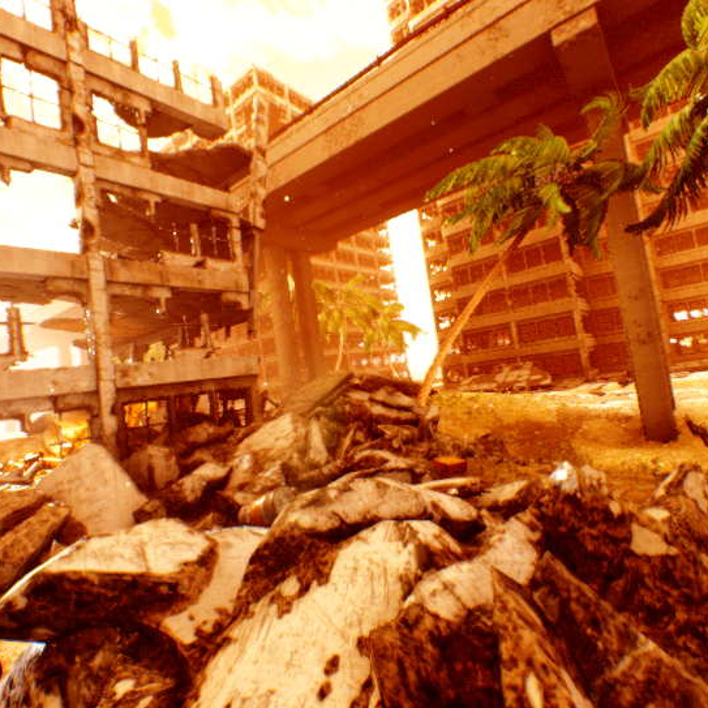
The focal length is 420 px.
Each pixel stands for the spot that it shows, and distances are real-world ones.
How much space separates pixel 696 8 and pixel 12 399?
17.8 m

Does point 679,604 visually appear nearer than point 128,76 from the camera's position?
Yes

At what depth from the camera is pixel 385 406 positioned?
41.4 ft

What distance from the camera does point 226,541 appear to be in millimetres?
4889

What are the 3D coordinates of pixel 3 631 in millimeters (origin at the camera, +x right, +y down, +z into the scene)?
(-2723, 2158, 3400)

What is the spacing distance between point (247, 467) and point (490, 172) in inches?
451

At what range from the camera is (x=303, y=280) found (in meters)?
35.9

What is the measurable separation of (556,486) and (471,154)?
2727cm

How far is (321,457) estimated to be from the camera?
9228mm

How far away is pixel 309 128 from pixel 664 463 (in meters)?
24.6

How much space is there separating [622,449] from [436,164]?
19.9m

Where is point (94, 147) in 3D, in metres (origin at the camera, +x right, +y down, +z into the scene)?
(-7.42, -5.93, 12.10)

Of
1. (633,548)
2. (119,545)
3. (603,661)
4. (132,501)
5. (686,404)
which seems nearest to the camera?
(603,661)

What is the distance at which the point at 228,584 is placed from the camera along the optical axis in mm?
4167

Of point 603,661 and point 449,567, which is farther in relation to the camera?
point 449,567

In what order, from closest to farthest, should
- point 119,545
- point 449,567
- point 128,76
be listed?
1. point 449,567
2. point 119,545
3. point 128,76

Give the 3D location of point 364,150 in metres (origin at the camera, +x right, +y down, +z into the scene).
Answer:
(0.65, -11.89, 24.05)

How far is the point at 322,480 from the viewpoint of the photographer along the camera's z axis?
7668 millimetres

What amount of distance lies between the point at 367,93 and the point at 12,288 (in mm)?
18833

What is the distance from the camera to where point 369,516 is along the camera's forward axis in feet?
11.5

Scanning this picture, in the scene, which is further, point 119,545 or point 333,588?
point 119,545

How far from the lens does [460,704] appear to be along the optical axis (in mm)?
1803

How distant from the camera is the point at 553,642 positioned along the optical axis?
65.8 inches
